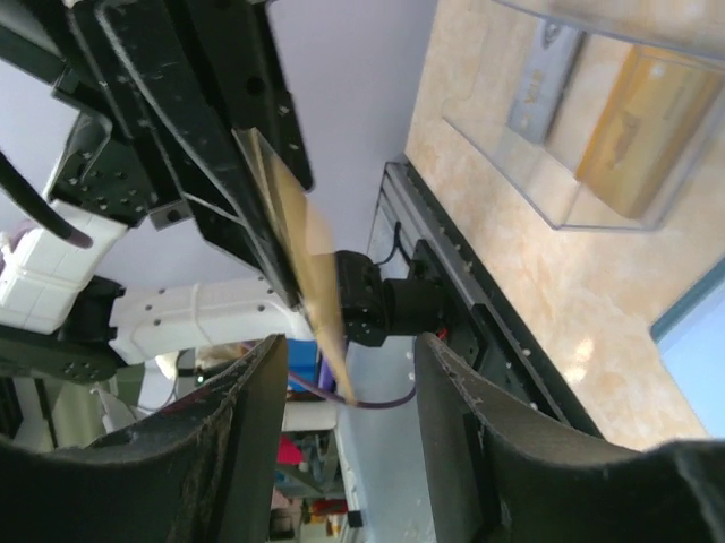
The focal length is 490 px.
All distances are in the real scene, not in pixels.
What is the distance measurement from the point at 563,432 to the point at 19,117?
758 millimetres

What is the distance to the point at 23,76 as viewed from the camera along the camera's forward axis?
23.68 inches

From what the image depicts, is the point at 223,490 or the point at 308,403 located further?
the point at 308,403

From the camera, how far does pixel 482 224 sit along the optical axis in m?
0.471

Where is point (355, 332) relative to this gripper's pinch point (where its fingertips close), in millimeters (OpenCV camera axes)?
(-4, 38, 331)

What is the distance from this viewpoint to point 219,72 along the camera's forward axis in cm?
18.0

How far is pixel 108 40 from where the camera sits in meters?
0.180

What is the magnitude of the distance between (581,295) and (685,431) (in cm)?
10.6

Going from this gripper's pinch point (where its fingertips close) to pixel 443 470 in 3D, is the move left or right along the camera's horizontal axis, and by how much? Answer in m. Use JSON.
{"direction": "right", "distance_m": 0.020}

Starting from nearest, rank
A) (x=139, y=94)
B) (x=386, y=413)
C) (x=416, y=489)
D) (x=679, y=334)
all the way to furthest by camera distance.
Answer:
(x=139, y=94) → (x=679, y=334) → (x=416, y=489) → (x=386, y=413)

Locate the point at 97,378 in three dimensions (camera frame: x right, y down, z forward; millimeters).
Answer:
(-250, 101, 460)

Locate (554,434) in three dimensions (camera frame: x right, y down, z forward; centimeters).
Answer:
(3.0, 2.5, 7.5)

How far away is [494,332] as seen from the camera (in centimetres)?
43.6

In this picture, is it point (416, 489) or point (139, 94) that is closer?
point (139, 94)

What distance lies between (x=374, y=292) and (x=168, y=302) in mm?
198

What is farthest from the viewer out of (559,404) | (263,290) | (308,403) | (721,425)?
(308,403)

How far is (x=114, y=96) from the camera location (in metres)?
0.190

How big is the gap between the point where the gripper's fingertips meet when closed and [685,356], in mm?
184

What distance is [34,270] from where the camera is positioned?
0.371m

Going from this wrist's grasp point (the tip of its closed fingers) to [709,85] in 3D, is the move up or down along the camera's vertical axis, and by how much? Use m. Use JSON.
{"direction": "up", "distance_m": 0.115}

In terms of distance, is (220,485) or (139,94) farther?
(139,94)

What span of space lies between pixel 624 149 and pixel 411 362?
0.395 m

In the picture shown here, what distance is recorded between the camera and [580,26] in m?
0.337

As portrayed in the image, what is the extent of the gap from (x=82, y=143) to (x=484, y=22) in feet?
1.249

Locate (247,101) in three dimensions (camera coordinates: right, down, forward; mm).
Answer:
(-43, -64, 183)

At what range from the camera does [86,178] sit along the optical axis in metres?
0.302

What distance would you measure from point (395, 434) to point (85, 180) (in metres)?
0.506
